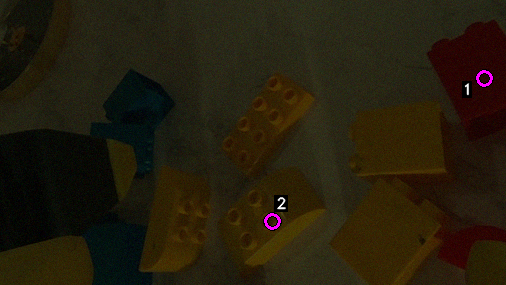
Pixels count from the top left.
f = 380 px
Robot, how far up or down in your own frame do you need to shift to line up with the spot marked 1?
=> 1.8 cm up
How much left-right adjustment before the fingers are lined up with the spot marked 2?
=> 0.4 cm left
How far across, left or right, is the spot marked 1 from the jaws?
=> 8.6 cm right
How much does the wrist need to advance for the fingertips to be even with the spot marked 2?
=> 9.0 cm
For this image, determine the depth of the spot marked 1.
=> 16.1 cm
